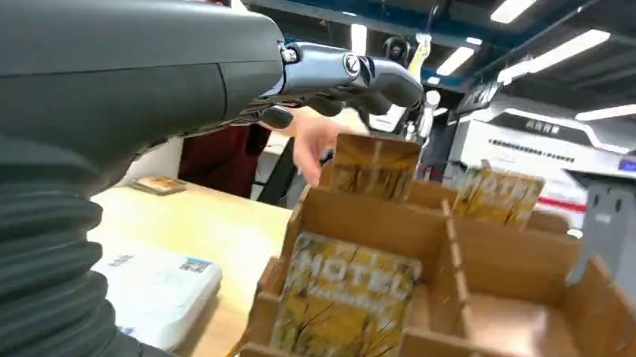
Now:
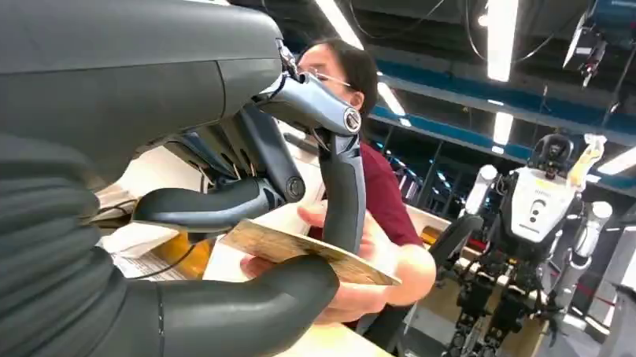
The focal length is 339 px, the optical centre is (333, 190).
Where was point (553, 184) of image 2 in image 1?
hidden
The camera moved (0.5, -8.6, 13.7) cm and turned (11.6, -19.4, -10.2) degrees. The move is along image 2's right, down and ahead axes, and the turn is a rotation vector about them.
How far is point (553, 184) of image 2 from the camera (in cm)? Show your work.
Match in image 1: hidden, so can't triangulate
Depth ≈ 160.1 cm
